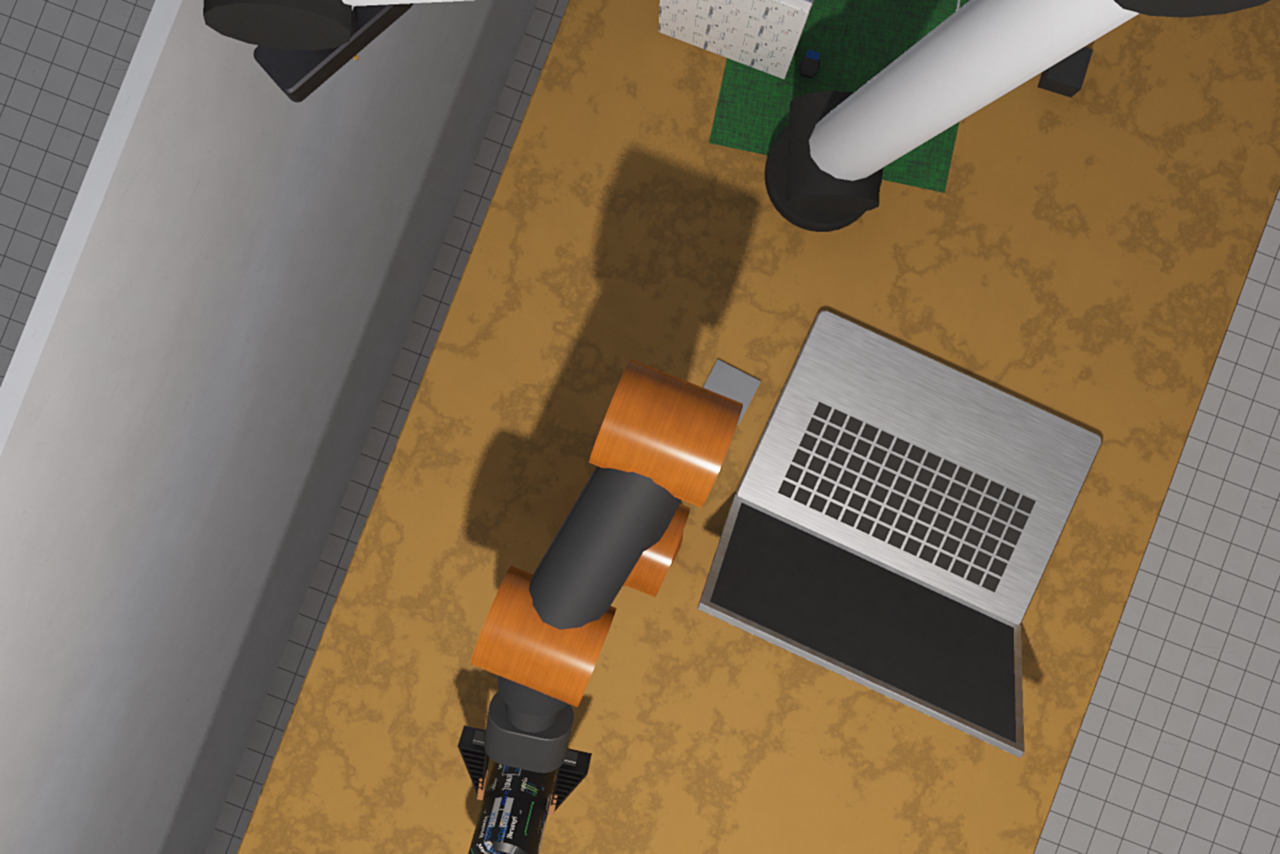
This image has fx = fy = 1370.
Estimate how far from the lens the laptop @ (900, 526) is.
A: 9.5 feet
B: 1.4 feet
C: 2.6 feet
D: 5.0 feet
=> D
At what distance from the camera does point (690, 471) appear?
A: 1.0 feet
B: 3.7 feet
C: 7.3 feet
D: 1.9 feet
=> B
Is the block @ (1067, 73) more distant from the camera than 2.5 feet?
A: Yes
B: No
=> A
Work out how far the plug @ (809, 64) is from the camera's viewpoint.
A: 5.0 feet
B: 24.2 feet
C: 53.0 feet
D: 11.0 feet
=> A
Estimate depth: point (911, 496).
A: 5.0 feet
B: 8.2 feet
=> A
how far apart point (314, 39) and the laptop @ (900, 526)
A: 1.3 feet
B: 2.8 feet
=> B
